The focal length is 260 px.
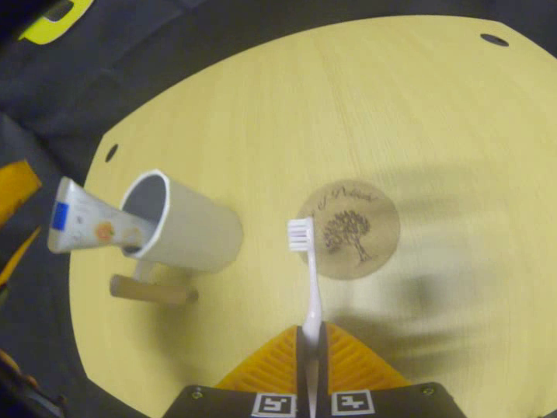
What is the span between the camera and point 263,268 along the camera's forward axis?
232 mm

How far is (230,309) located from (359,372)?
0.578 feet

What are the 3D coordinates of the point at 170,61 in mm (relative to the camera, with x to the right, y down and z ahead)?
(-286, -420, 481)

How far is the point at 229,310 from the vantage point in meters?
0.231

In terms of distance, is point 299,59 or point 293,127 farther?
point 299,59

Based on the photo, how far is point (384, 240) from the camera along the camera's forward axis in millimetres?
188

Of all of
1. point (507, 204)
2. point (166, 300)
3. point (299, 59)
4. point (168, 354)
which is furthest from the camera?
point (299, 59)

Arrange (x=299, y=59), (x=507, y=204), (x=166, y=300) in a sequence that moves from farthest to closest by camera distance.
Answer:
(x=299, y=59)
(x=166, y=300)
(x=507, y=204)

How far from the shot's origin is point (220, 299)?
0.241m

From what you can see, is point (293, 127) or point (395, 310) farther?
point (293, 127)

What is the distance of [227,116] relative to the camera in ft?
1.190

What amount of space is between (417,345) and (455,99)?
0.942 feet

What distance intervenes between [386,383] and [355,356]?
0.085ft

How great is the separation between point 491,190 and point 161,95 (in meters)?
0.753

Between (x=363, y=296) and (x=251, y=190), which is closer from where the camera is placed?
(x=363, y=296)

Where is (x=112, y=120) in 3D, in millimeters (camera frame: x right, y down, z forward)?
(-582, -351, 666)

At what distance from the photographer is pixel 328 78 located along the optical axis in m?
0.303

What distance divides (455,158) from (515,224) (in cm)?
9.0

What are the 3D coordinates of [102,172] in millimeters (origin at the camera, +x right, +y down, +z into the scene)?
(-496, -121, 562)

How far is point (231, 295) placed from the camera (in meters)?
0.237

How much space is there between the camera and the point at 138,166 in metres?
0.445

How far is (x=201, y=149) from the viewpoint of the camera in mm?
354

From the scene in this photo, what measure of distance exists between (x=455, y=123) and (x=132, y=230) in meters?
0.310
